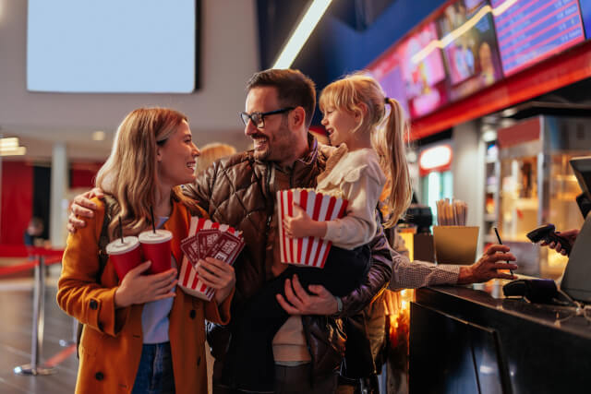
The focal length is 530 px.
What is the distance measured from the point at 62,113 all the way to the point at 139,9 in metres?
2.18

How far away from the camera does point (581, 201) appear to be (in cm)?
183

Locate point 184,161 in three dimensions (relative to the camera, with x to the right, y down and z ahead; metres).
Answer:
(-0.39, -0.13, 1.87)

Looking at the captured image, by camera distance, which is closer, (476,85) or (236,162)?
(236,162)

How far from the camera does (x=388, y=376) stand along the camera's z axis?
2.43 metres

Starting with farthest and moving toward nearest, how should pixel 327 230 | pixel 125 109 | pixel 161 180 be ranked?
1. pixel 125 109
2. pixel 161 180
3. pixel 327 230

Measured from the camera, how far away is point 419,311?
198cm

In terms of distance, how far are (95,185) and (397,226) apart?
4.85ft

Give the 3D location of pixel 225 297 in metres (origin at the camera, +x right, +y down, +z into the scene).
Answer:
(-0.24, 0.34, 1.79)

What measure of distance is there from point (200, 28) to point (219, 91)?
1148 millimetres

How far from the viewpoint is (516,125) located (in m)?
6.53

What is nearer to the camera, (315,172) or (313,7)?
(315,172)

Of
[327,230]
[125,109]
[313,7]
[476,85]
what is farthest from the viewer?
[125,109]

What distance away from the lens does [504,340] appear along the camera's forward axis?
1.42 m

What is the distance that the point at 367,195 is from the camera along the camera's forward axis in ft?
5.46

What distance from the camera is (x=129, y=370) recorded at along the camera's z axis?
1.66m

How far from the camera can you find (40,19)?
8.61m

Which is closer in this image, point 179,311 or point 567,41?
point 179,311

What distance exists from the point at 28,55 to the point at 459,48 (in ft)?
22.7

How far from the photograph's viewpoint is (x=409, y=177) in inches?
83.2

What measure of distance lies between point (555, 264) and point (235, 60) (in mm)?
5955

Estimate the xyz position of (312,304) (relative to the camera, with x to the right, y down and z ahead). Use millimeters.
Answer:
(55, 344, 1691)

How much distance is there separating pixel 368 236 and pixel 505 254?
2.01 ft
